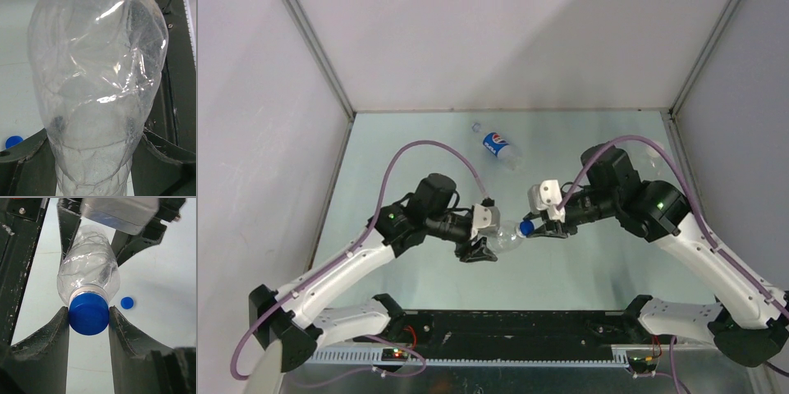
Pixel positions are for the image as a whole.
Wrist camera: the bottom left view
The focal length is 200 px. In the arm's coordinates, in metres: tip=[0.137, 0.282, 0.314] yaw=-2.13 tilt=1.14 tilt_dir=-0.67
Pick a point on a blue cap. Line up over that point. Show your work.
Blue cap: at (88, 313)
Going straight down, the gripper lands at: (89, 310)
Error right in the image ≈ -0.002 m
Error up in the image ≈ -0.002 m
Image right, in the arm's axes = (cos(yaw), sin(yaw)) = (cos(-2.13), sin(-2.13)) = (-0.531, -0.848)
Image up, in the arm's axes = (-sin(yaw), cos(yaw)) = (0.848, -0.531)
Move = error right × image right + error up × image up = -0.002 × (-0.531, -0.848) + (-0.002) × (0.848, -0.531) = (-0.001, 0.003) m
Goal = tip + move = (0.137, 0.282) + (-0.001, 0.003) = (0.136, 0.285) m
Length of the move = √((-0.001)² + 0.003²) = 0.003 m
Lined up already (within 0.02 m)? 0.003 < 0.02, so yes
